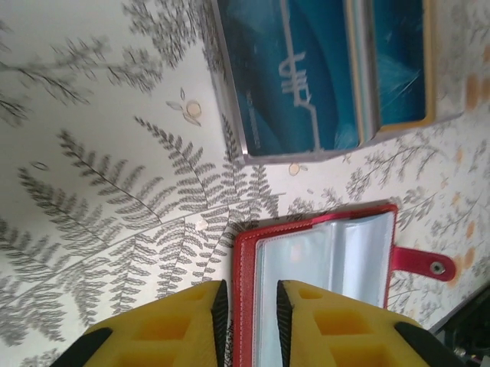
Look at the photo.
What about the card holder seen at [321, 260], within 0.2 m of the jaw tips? Yes
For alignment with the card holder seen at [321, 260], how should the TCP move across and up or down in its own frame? Right 0.046 m and down 0.057 m
